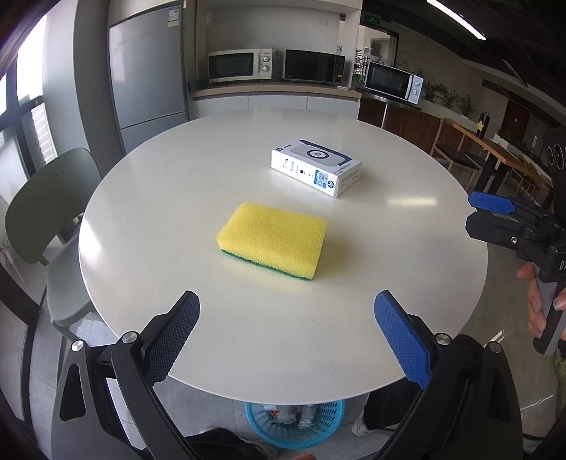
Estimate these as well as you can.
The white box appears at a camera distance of 264 millimetres.
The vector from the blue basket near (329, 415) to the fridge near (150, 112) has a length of 1731 millimetres.
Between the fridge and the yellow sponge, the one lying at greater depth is the fridge.
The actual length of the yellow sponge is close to 90 millimetres.
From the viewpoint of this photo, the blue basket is 472 millimetres away.
